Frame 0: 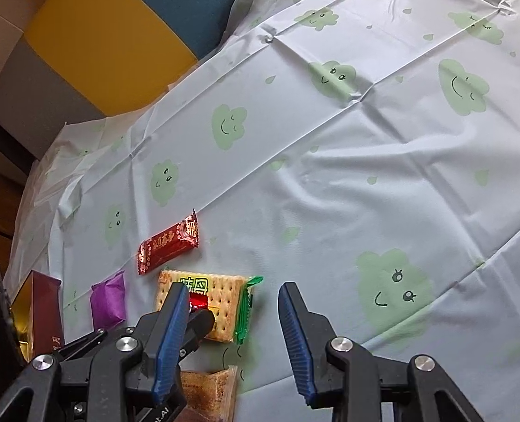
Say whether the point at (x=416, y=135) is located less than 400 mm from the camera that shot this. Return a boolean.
true
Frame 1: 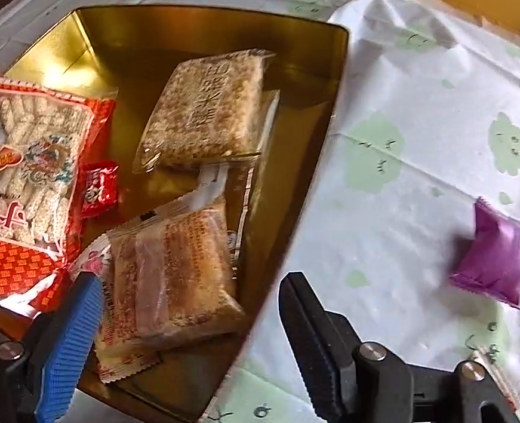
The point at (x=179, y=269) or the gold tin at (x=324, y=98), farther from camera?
gold tin at (x=324, y=98)
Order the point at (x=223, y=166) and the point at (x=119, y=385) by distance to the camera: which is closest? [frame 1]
point at (x=119, y=385)
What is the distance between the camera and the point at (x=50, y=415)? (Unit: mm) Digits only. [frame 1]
63
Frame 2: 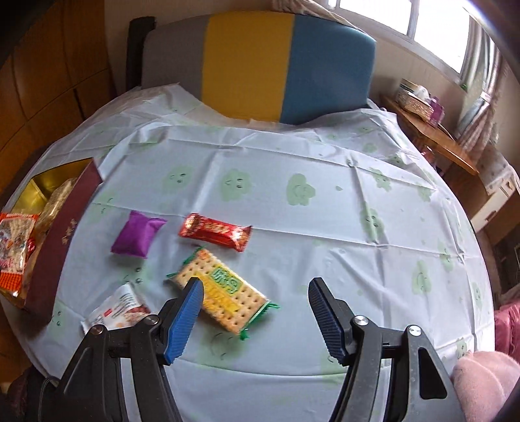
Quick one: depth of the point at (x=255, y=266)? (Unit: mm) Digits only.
221
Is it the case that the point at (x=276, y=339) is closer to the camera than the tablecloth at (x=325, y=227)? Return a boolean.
true
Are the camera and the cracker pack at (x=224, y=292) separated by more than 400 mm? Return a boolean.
false
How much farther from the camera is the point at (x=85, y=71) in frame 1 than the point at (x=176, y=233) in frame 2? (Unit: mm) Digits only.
83
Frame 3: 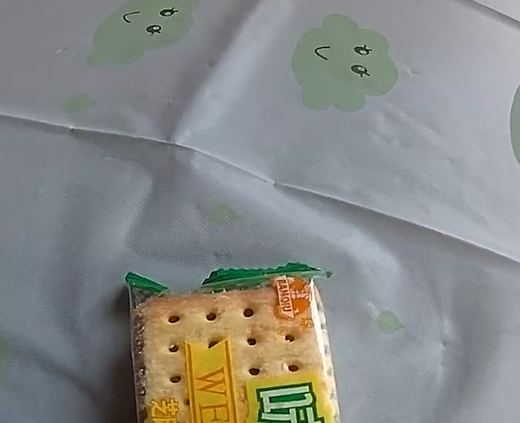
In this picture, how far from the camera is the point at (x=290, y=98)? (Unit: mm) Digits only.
176
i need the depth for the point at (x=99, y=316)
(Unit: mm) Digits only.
126
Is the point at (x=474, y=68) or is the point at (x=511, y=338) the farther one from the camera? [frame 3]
point at (x=474, y=68)
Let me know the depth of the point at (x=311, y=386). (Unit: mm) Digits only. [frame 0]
63
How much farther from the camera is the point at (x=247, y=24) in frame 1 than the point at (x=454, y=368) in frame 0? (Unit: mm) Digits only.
153
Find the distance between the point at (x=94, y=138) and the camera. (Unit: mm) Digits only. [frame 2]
386
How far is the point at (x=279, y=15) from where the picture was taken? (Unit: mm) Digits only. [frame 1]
256
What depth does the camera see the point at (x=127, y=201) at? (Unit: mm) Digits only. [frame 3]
147
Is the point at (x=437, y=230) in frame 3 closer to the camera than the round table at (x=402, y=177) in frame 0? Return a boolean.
true
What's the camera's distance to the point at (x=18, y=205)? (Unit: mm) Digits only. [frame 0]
1150
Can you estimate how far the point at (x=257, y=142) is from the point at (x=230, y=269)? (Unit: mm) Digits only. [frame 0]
121
